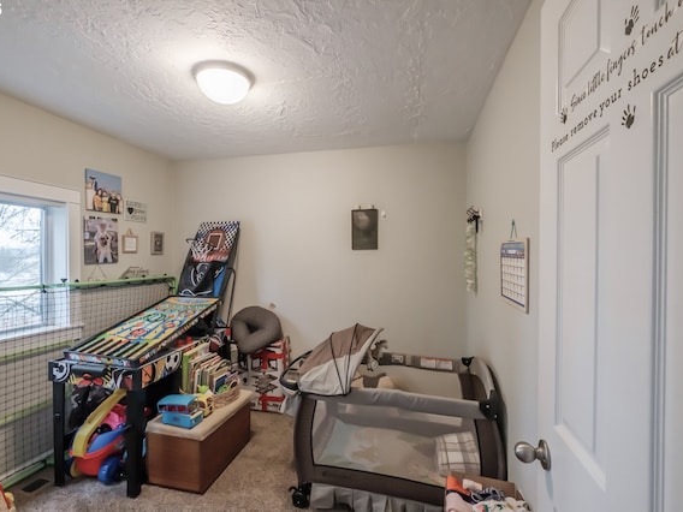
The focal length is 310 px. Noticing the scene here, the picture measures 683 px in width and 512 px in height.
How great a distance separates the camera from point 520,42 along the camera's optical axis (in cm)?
135

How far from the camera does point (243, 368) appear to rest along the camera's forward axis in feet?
9.47

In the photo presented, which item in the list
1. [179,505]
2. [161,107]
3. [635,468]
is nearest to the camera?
[635,468]

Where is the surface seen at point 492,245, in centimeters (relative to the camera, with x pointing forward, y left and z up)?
(183, -87, 6)

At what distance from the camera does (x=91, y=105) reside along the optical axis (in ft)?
6.50

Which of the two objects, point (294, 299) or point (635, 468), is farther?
point (294, 299)

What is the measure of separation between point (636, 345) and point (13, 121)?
3.02 meters

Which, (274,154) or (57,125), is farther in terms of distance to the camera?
(274,154)

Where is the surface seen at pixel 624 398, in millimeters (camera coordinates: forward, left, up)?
(489, -430, -217)

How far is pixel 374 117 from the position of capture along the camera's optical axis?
2.25 metres

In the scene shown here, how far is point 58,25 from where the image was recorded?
130 centimetres

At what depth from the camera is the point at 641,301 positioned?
45cm

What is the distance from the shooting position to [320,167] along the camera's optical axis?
2956 millimetres

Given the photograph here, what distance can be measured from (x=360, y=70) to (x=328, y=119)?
0.63 m

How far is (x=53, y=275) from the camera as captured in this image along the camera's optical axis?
2194 mm

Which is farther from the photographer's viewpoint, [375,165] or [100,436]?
[375,165]

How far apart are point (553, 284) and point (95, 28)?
1.98 meters

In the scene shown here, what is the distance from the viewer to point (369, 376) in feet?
7.74

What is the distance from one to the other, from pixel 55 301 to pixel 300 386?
186 centimetres

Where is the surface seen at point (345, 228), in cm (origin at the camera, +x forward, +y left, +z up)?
(292, -3, 25)

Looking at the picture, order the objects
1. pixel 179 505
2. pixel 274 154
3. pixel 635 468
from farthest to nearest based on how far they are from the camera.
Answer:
pixel 274 154, pixel 179 505, pixel 635 468

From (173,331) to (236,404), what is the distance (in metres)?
0.69

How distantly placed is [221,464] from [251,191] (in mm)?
2281
